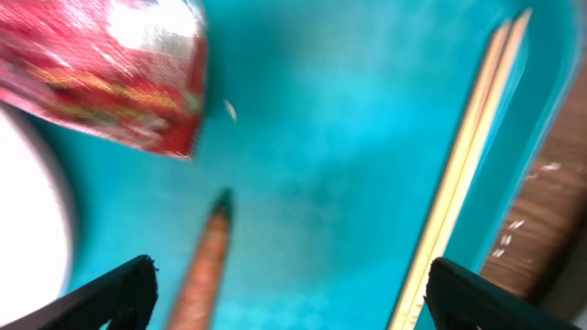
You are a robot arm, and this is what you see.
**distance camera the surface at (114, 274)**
7.8 cm

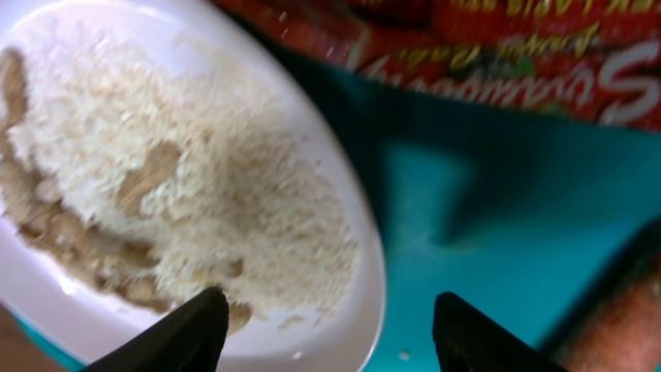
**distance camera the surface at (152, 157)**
11.0 cm

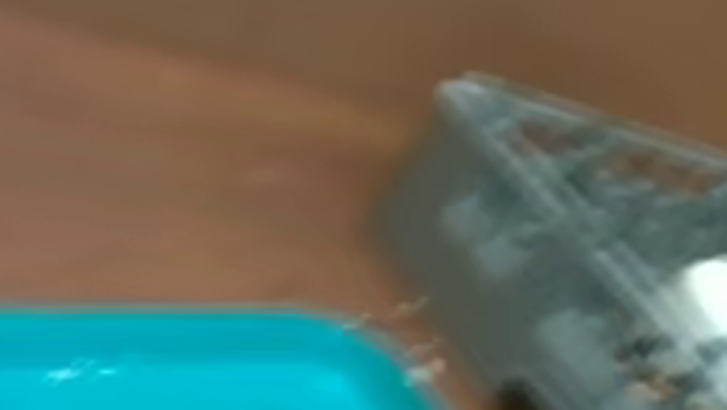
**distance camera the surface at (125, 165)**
50.7 cm

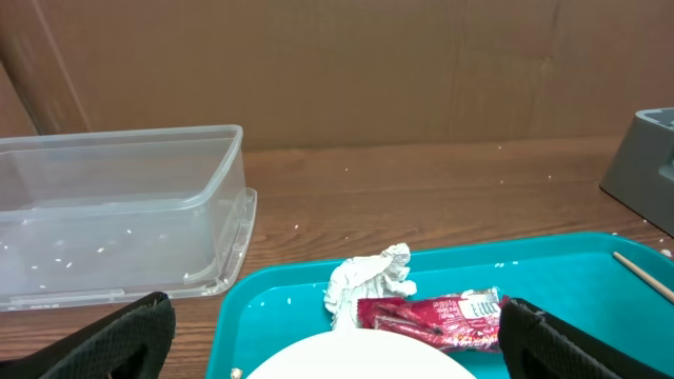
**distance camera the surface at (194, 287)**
32.6 cm

